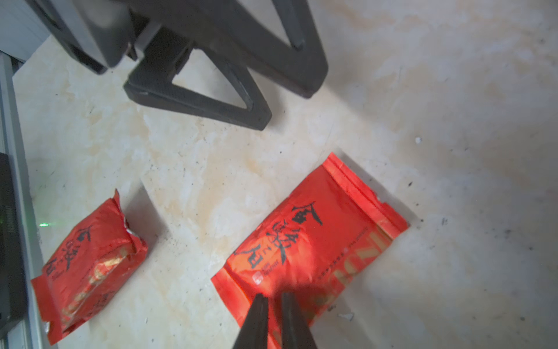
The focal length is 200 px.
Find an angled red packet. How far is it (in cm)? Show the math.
Location: (328, 230)
Endpoints: (237, 322), (370, 189)
Size in the image = √((370 − 237)² + (322 − 189)²) = 188 px
Actual size ≈ 9.2 cm
Depth = focal length × actual size ÷ size in the image = 200 × 9.2 ÷ 188 = 9.8 cm
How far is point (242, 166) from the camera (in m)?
0.14
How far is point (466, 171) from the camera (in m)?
0.10
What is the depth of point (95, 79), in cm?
22.1
